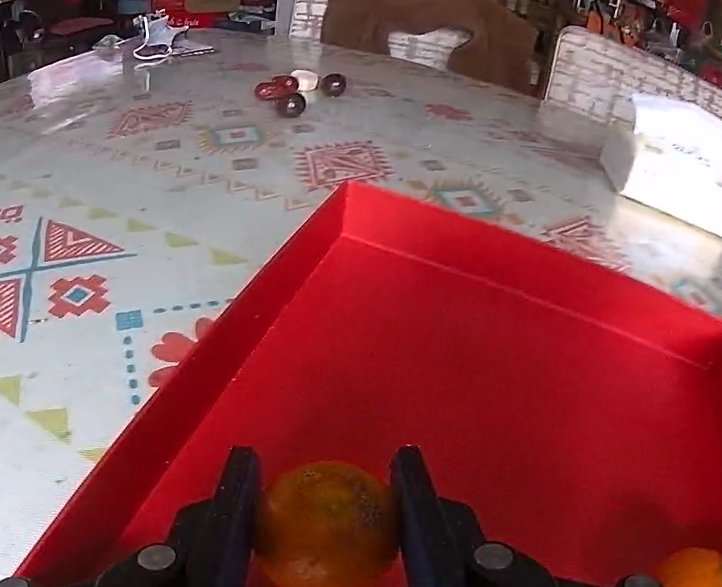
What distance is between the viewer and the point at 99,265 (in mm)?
228

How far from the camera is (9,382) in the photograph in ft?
0.536

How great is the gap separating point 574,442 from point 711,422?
0.095m

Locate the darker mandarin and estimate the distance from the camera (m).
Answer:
(326, 530), 0.093 m

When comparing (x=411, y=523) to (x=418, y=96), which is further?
(x=418, y=96)

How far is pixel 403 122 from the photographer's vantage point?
451 mm

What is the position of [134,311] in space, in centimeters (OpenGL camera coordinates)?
(-10.1, -0.7, -20.7)

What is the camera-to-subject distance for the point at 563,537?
0.149 meters

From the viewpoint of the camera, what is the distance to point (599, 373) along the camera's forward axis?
8.54 inches

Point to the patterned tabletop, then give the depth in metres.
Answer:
[46, 271], 0.218 metres

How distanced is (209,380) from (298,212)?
0.488 ft

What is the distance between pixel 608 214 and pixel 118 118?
1.404 ft

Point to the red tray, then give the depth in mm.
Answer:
(491,271), 252 mm

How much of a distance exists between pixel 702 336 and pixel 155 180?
0.344 m

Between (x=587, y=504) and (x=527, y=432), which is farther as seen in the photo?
(x=527, y=432)

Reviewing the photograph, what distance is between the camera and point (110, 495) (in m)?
0.117

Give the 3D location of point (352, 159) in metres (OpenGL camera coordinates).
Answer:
(-0.006, 0.100, -0.363)

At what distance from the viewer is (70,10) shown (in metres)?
2.549

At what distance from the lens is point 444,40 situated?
83.4 centimetres

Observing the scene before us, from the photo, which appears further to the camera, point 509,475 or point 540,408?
point 540,408
